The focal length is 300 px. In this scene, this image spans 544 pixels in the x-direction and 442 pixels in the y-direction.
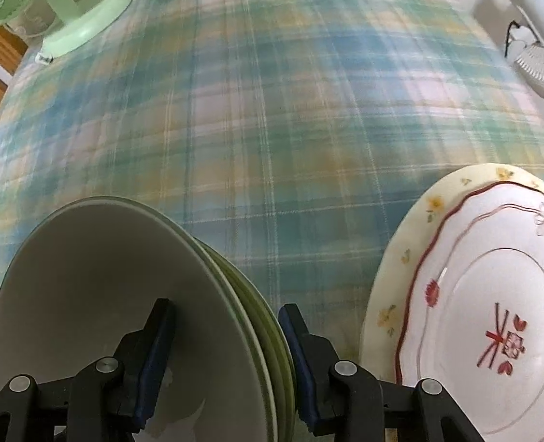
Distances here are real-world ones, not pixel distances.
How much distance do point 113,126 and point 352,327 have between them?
0.258m

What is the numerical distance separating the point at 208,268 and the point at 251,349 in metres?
0.021

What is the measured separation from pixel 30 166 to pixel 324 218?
0.302m

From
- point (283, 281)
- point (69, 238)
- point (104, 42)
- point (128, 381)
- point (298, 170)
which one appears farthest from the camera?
point (104, 42)

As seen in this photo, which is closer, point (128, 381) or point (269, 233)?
point (128, 381)

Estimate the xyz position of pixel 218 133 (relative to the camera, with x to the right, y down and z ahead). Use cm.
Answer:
(-4.0, -6.8, 22.1)

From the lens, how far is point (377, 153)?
0.203 metres

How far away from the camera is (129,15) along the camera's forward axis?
0.310 metres

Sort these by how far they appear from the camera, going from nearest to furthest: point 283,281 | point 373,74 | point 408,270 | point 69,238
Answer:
point 69,238
point 408,270
point 283,281
point 373,74

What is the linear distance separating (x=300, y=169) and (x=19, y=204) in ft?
0.918

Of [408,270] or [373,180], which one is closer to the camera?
[408,270]

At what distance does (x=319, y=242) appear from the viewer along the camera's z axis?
0.187 meters

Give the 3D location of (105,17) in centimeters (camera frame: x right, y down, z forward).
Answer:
(-22.3, -30.2, 30.4)

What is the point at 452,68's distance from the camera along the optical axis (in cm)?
22.5

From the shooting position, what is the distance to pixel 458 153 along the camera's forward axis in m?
0.197

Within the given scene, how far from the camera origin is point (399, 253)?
14.0cm

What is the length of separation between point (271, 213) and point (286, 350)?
11.8cm

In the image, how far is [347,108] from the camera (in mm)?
217

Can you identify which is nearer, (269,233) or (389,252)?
(389,252)

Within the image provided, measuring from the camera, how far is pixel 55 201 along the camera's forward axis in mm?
220

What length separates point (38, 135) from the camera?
254 mm

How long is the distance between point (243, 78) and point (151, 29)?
166 mm

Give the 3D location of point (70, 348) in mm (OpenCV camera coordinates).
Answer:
(-90, 59, 104)
